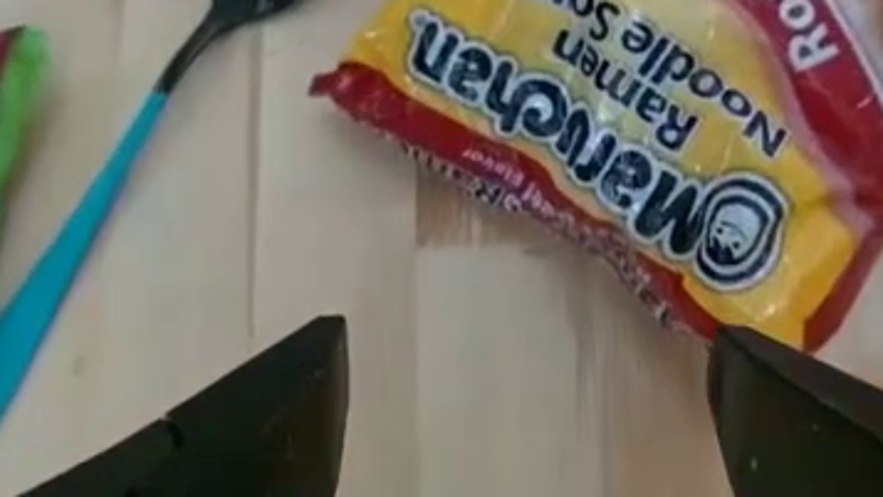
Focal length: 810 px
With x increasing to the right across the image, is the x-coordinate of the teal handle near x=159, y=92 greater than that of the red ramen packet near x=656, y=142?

no

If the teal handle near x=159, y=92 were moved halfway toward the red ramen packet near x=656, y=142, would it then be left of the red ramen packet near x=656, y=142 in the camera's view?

yes

